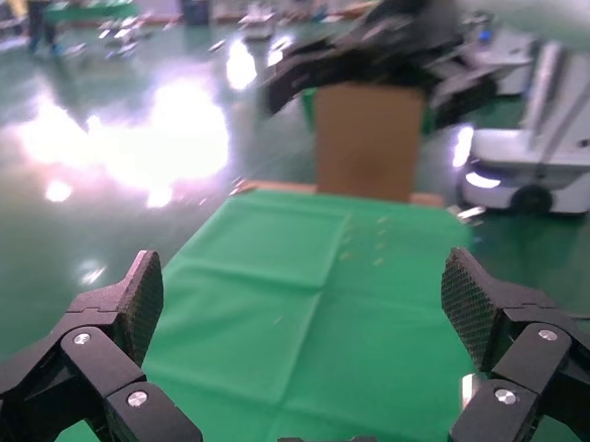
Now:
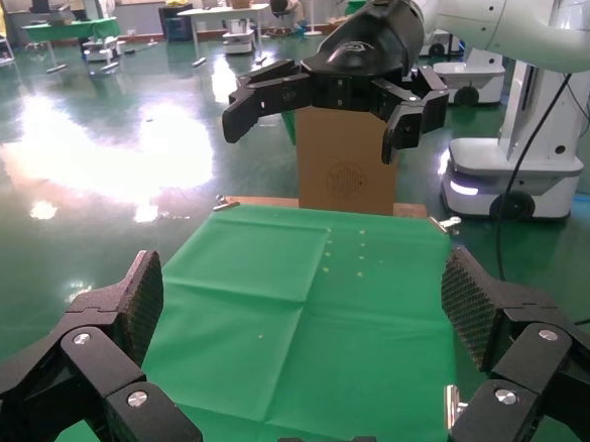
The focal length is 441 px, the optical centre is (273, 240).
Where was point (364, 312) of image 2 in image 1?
[382, 299]
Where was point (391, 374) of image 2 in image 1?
[409, 362]
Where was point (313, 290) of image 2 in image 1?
[331, 275]
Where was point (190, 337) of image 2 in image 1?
[206, 318]
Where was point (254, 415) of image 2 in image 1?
[271, 397]
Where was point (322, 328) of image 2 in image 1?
[339, 314]
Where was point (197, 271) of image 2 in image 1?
[213, 254]
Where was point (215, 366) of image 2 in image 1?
[231, 348]
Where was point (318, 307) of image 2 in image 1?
[335, 293]
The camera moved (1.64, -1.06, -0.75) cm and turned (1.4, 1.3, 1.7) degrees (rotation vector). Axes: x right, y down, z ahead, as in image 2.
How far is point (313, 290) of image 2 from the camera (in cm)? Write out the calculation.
Same point in image 1: (331, 275)
Lens distortion: small
Without the rotation = (331, 275) rotated by (-1.4, -1.3, -1.7) degrees = (322, 284)
Parallax in x = 322 − 313 = 9 px, too small to triangulate
Estimated depth ≈ 86.5 cm
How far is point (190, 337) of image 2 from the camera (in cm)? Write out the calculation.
Same point in image 1: (206, 318)
Lens distortion: small
Without the rotation = (206, 318) rotated by (-1.4, -1.3, -1.7) degrees = (198, 332)
Parallax in x = 198 − 190 = 8 px, too small to triangulate
Estimated depth ≈ 75.3 cm
